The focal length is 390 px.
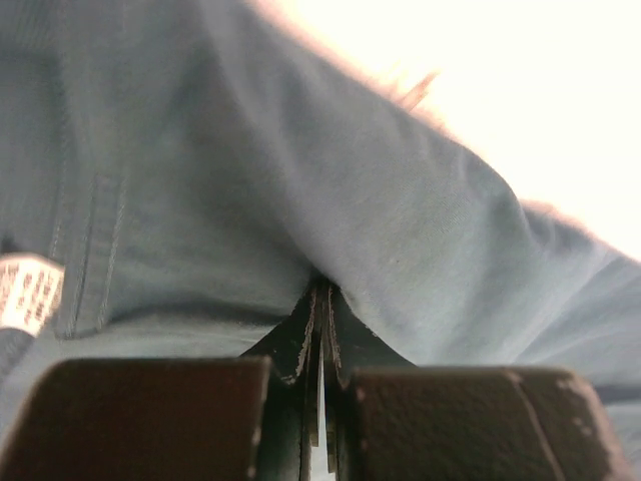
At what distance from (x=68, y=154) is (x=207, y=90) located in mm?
45

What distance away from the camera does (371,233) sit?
0.157m

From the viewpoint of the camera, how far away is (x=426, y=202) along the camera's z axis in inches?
6.25

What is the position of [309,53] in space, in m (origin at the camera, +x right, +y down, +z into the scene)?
(-0.005, -0.057, 0.117)

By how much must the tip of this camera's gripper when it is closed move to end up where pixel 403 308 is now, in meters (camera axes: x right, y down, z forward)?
(0.038, 0.012, 0.035)

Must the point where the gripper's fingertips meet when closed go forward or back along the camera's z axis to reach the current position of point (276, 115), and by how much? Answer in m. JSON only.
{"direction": "back", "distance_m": 0.026}

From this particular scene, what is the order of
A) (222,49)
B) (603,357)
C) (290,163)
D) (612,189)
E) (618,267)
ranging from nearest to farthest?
(222,49) < (290,163) < (612,189) < (618,267) < (603,357)

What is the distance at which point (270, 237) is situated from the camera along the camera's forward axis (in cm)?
14.7

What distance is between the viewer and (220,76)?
11.4 centimetres

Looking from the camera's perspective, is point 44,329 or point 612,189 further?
point 612,189

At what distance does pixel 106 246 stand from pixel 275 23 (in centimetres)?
8.8

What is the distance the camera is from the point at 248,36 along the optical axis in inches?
4.30

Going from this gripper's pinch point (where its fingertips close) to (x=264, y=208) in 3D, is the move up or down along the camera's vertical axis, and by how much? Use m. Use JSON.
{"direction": "up", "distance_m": 0.030}

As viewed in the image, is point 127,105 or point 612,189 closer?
point 127,105

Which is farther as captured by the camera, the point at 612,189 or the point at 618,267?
the point at 618,267

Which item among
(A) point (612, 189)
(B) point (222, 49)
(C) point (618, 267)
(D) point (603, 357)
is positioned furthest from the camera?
(D) point (603, 357)

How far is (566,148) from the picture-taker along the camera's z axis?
0.552ft

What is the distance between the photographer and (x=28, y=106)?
4.10 inches

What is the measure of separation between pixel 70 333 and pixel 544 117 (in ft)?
0.641

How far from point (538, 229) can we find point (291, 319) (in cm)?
15.1

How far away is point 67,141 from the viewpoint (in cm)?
11.1

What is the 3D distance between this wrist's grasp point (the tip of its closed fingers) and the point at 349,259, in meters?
0.019

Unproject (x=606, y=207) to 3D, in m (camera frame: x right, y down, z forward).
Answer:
(0.149, -0.018, 0.206)

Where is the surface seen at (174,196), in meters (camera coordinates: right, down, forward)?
(-0.050, -0.015, 0.130)

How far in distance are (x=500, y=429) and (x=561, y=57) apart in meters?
0.153

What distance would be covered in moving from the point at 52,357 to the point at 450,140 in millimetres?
170

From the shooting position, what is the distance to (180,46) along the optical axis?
0.107 metres
